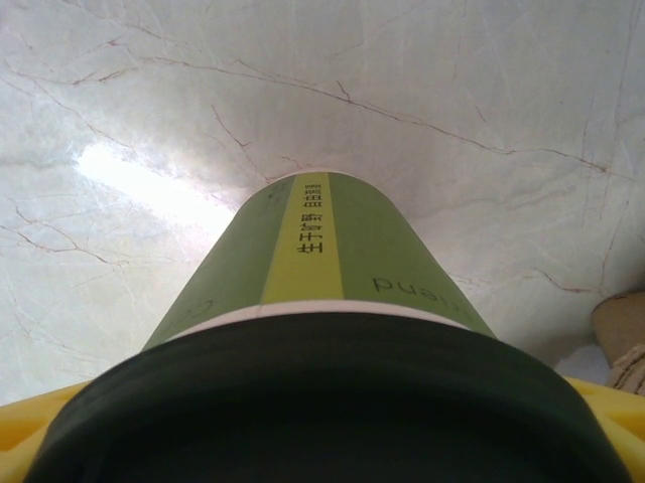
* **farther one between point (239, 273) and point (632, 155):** Point (632, 155)
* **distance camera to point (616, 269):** 163 millimeters
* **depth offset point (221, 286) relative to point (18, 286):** -95 millimeters
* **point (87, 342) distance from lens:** 179 millimeters
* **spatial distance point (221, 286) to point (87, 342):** 146 millimeters
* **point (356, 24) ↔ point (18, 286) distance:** 167 millimeters
